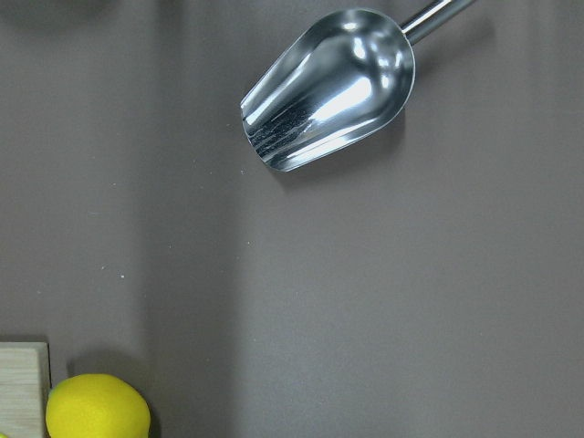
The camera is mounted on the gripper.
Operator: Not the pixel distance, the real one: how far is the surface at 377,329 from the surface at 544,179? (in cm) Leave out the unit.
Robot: 19.4
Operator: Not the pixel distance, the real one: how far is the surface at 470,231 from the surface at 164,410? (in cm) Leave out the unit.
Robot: 31.8
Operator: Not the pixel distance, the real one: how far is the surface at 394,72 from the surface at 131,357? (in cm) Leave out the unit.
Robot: 33.6
